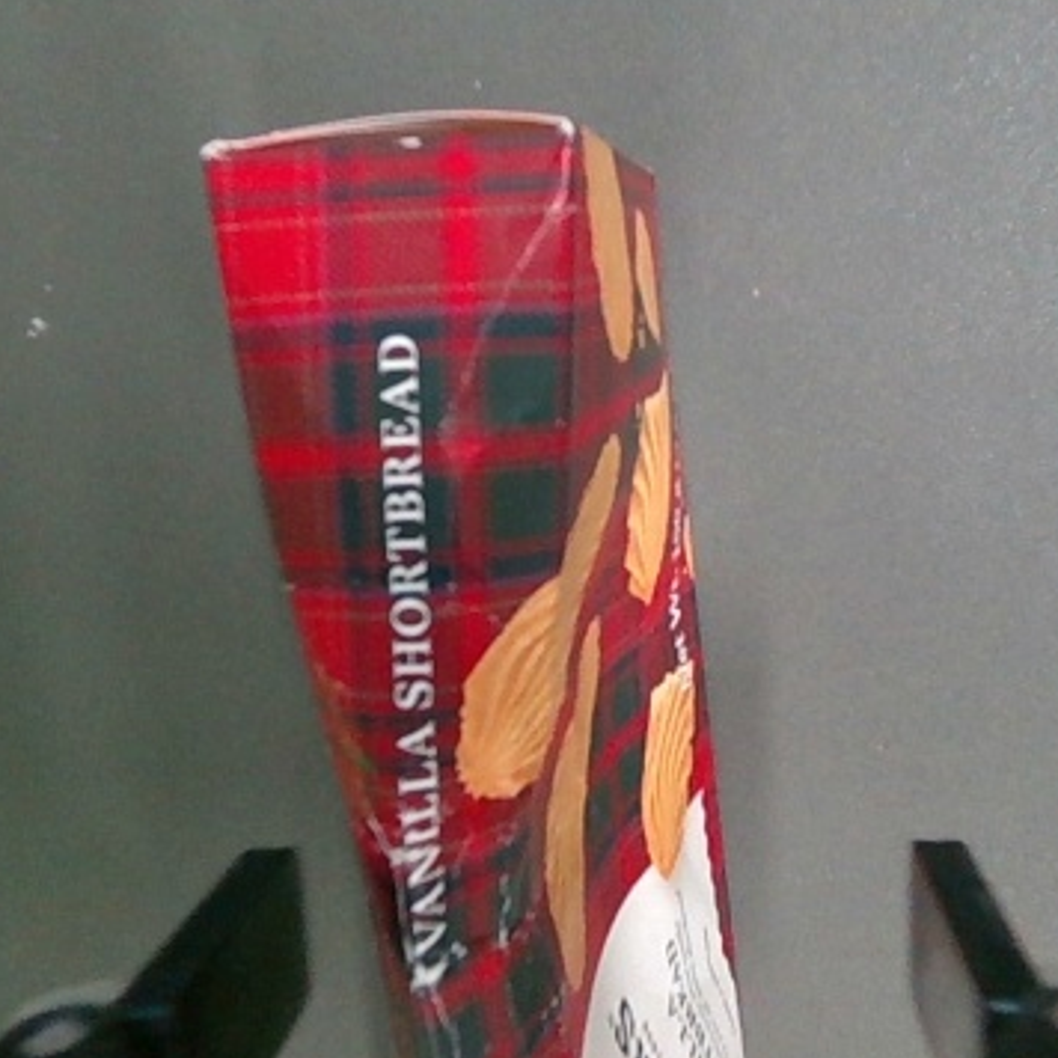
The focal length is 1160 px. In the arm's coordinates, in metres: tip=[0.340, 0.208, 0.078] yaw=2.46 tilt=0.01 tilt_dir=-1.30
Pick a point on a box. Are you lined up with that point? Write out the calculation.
Box: pixel (503, 664)
Where the gripper would land: (600, 850)
Offset right in the image: about -0.008 m
Offset up in the image: about 0.039 m
Image right, in the arm's axes = (cos(yaw), sin(yaw)) = (cos(2.46), sin(2.46)) = (-0.777, 0.630)
Image up, in the arm's axes = (-sin(yaw), cos(yaw)) = (-0.630, -0.777)
Move = offset right * image right + offset up * image up = -0.008 * (-0.777, 0.630) + 0.039 * (-0.630, -0.777) = (-0.018, -0.035) m
New position = tip + move = (0.340, 0.208) + (-0.018, -0.035) = (0.322, 0.173) m
Length of the move = sqrt((-0.018)^2 + (-0.035)^2) = 0.039 m
Lined up (within 0.02 m)? 0.039 >= 0.02, so no
